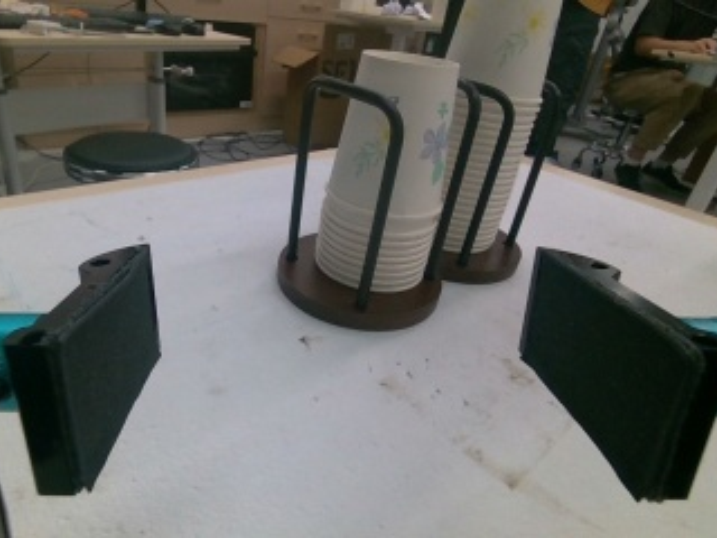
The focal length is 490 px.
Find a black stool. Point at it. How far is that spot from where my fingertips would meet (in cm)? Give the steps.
Where the fingertips would meet: at (337, 301), depth ≈ 11.4 cm
Black stool: at (113, 155), depth ≈ 112.9 cm
Forward = object depth − fingertip depth = 112.9 − 11.4 = 101.5 cm
Right of the fingertips ≈ -43.5 cm
Down from the fingertips ≈ -27.1 cm
Distance = √(forward² + right² + down²) = √(101.5² + (-43.5)² + (-27.1)²) = 113.7 cm
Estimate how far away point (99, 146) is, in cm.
117.2
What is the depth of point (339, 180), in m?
0.282
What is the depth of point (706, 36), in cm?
235.1
